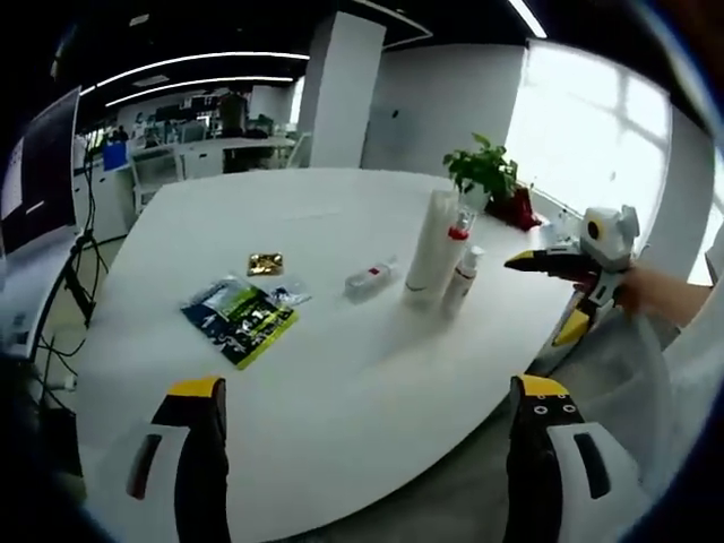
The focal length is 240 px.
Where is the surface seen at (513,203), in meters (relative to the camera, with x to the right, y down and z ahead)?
(0.690, -0.321, 0.950)

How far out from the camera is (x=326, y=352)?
0.29 metres

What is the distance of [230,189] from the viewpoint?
726mm

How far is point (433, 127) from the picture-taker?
261.2cm

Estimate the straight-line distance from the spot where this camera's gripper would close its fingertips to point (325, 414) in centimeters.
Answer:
14.2

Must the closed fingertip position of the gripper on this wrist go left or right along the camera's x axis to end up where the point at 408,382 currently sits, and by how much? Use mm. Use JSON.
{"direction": "right", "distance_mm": 53}

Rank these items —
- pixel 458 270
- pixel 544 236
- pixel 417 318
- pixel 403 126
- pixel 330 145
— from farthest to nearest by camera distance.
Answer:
pixel 403 126
pixel 330 145
pixel 544 236
pixel 417 318
pixel 458 270

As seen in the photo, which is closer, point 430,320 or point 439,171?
point 430,320

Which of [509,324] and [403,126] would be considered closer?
[509,324]

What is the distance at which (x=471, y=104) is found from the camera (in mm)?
2114

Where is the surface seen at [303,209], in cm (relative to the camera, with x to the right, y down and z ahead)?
(-17.8, -17.2, 64.5)

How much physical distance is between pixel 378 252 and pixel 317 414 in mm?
361

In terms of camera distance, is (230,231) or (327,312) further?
(230,231)

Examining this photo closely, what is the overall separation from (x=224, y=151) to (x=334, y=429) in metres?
2.51

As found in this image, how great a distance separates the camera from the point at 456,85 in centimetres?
215.0

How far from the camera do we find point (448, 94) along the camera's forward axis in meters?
2.28

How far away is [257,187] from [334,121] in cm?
231.3

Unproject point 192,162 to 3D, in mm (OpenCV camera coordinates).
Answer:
(-1619, -1011, 1621)

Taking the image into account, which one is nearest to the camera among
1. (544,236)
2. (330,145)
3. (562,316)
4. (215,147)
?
(562,316)

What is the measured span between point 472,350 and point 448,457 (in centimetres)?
17.2

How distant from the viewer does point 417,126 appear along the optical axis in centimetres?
278.4

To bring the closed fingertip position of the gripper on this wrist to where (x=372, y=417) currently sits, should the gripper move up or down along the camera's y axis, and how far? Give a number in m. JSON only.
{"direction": "down", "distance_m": 0.106}

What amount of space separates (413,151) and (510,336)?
3.18 metres

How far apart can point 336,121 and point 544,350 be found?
304.0 centimetres

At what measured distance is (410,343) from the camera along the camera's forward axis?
0.32 m

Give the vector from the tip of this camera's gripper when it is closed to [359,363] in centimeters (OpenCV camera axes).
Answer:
(-0.7, 6.3, 15.6)

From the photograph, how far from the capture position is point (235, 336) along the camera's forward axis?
271mm
